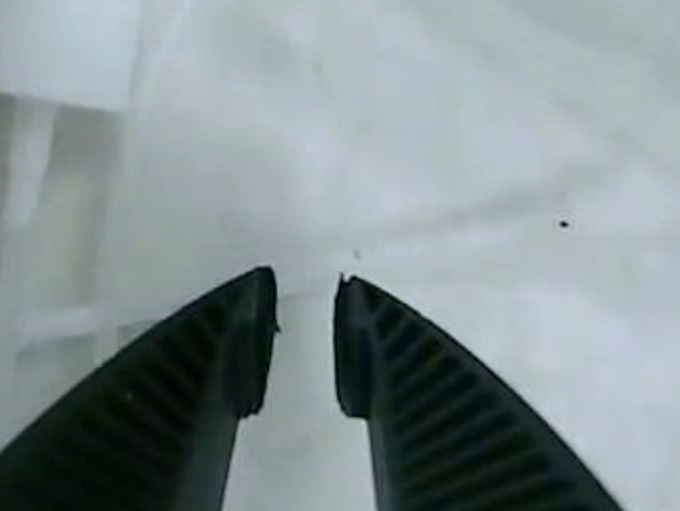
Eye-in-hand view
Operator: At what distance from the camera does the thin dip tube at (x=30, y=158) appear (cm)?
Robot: 14.3 centimetres.
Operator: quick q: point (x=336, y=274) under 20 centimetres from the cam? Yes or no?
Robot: Yes.
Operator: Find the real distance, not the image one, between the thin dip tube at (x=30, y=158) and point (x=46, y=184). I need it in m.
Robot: 0.005 metres.
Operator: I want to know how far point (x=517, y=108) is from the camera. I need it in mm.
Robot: 147 millimetres.
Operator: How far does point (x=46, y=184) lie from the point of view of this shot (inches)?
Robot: 5.7 inches.
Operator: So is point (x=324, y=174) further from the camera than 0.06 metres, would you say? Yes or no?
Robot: Yes.
